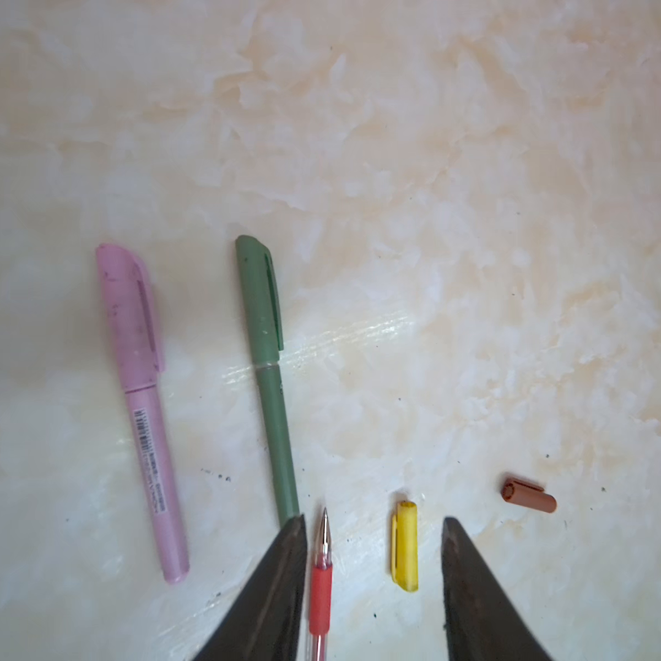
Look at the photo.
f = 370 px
Sweeping the yellow cap @ [406, 543] closer to the lilac pen @ [140, 400]: fingers go on which side of the yellow cap @ [406, 543], right or left, in the camera view?
Answer:
Right.
Scanning the picture right to left like Arabic text, which would you reach first, the yellow cap @ [406, 543] or the lilac pen @ [140, 400]?
Answer:
The yellow cap.
If the picture were reflected across its vertical centre line, is the green pen @ [266, 372] then to the left or right of the brown cap @ [527, 496]?
Answer:
Right.
For someone behind the camera facing the same way, is the brown cap @ [527, 496] on their right-hand side?
Answer:
Yes.
Would the lilac pen @ [140, 400] need a longer hook than the brown cap @ [527, 496] to pull it in to the camera?
Answer:
No.
